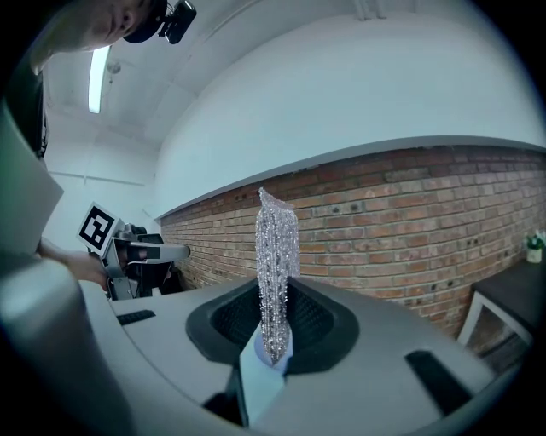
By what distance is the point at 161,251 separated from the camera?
0.167 metres

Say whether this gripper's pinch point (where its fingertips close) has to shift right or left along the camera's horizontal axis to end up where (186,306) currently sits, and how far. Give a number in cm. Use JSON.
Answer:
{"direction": "left", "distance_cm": 3.5}

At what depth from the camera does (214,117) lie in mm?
926

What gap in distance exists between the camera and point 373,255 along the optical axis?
18.70 inches

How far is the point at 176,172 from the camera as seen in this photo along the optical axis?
1.292 m

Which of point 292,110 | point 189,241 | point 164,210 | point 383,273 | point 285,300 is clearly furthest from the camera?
point 164,210

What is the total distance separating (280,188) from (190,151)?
3.602 ft

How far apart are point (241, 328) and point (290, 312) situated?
0.119 ft

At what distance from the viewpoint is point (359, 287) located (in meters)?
0.490

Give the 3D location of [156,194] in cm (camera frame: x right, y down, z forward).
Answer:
(-214.1, -39.7, 184.2)

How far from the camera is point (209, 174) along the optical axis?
0.867m

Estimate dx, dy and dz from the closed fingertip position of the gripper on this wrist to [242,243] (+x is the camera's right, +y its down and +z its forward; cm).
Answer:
(-21.3, 13.4, 74.6)

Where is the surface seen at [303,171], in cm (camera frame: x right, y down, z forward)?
(14.8, -23.8, 65.7)

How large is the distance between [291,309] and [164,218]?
105.01 inches

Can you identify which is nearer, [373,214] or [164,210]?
[373,214]

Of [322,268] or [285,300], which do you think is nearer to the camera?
[285,300]

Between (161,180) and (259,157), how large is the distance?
2085mm

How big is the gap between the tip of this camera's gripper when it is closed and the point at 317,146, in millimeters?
543

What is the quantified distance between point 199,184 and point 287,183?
28.57 inches

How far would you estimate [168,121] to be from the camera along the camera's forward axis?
1550mm

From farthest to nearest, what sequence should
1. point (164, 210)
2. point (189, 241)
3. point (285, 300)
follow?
1. point (164, 210)
2. point (189, 241)
3. point (285, 300)

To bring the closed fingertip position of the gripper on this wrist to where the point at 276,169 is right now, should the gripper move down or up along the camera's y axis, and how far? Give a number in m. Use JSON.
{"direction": "up", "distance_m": 0.281}

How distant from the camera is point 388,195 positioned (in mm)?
453

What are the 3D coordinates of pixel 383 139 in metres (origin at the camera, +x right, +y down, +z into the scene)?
(0.399, -0.286, 0.353)

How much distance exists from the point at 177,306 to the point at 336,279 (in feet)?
2.158

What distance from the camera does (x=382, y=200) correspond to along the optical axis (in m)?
0.467
